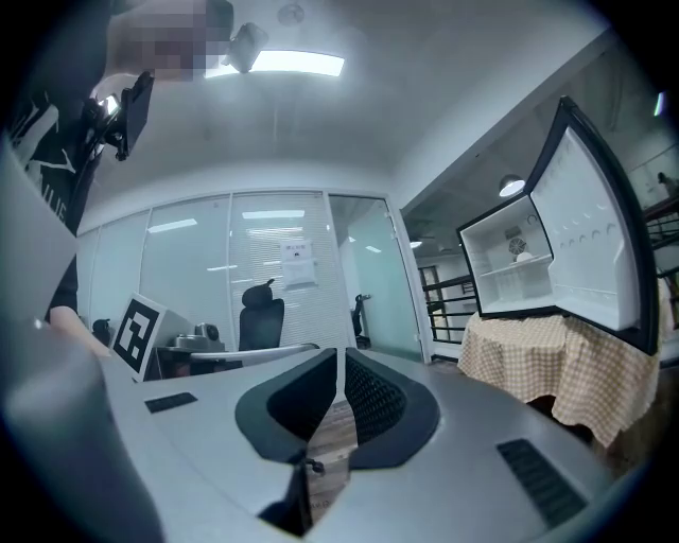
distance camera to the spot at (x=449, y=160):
1.34 meters.
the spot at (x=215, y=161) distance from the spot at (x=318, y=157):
1.42 meters.
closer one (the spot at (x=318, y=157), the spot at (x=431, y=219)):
The spot at (x=318, y=157).
